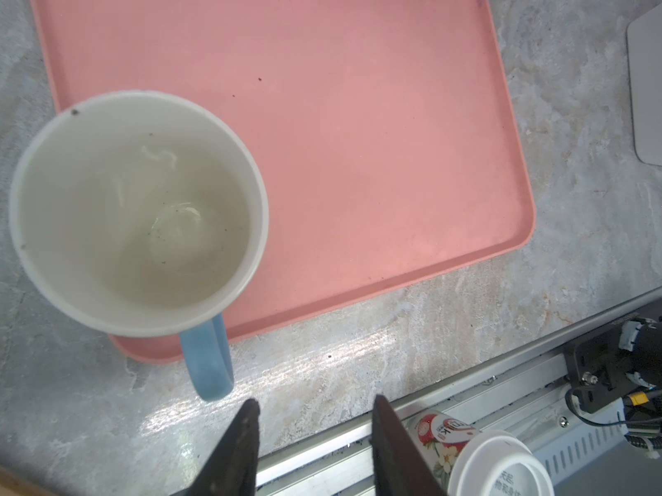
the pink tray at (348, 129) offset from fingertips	right: 0.031 m; up: 0.069 m; forward: 0.189 m
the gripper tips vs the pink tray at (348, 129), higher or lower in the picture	lower
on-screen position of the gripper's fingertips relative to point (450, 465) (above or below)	above
